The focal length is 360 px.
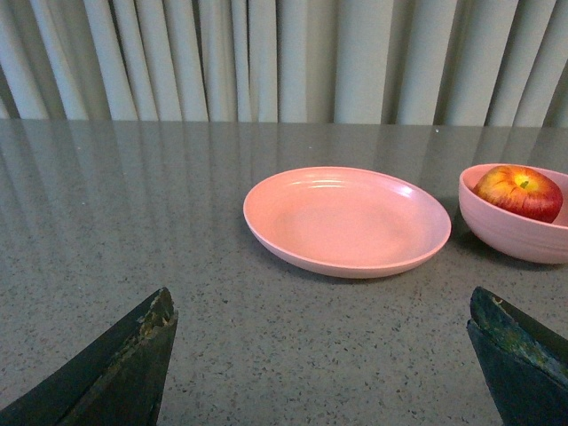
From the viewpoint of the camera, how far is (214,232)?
1.152 ft

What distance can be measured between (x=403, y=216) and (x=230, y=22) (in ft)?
1.597

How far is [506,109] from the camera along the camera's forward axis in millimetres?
708

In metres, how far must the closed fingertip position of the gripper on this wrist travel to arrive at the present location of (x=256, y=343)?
0.147

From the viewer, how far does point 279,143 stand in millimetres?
601

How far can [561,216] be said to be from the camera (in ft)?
1.156

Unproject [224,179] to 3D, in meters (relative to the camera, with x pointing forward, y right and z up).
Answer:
(0.466, -0.078, 0.050)

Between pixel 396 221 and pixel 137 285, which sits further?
pixel 396 221

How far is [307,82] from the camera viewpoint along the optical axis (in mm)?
688

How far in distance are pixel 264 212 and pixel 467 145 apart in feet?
1.466

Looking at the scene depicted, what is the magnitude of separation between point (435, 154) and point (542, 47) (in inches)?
12.42

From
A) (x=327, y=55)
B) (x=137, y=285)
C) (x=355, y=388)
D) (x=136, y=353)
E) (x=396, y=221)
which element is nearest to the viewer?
(x=136, y=353)

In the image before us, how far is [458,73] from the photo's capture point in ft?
2.245

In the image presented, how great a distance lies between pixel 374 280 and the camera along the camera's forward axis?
0.953 feet

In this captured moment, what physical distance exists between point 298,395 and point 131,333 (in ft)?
0.499

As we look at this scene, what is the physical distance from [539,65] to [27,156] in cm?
89.6

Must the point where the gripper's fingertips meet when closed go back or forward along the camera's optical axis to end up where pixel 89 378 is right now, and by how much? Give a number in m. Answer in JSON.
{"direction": "back", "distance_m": 0.036}

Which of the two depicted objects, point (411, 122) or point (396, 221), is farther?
point (411, 122)

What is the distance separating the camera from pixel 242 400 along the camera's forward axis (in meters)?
0.198

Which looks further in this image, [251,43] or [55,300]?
[251,43]

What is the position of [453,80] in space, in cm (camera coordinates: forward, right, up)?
(70.0, 33.7, 27.4)

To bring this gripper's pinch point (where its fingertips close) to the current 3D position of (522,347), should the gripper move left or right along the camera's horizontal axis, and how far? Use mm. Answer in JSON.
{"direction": "right", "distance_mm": 44}

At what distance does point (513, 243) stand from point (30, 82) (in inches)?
32.90

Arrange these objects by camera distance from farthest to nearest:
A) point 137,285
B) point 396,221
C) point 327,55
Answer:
point 327,55 > point 396,221 > point 137,285

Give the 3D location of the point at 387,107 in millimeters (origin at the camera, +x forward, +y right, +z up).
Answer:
(734, 215, 229)

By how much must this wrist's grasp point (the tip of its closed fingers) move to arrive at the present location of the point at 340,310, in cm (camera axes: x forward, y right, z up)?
(15.9, 3.3, -4.6)

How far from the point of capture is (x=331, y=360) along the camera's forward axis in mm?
223
